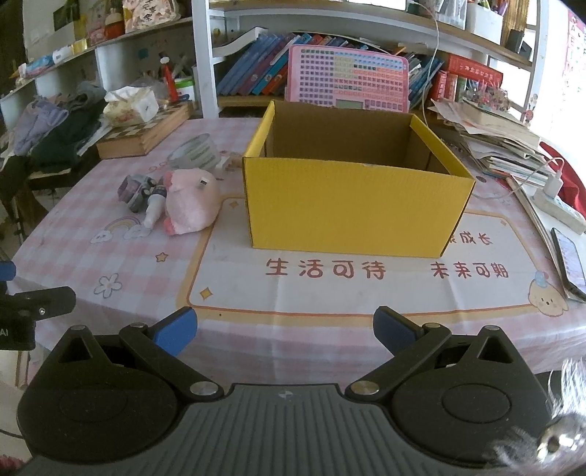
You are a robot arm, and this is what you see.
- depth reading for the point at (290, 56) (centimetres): 58.9
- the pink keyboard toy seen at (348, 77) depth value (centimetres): 59.8
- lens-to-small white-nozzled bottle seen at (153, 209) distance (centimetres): 35.0
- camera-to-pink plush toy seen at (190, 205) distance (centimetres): 31.1
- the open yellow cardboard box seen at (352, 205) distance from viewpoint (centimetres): 27.1
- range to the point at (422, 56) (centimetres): 59.2
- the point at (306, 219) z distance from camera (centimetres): 28.9
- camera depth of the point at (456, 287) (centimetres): 28.3
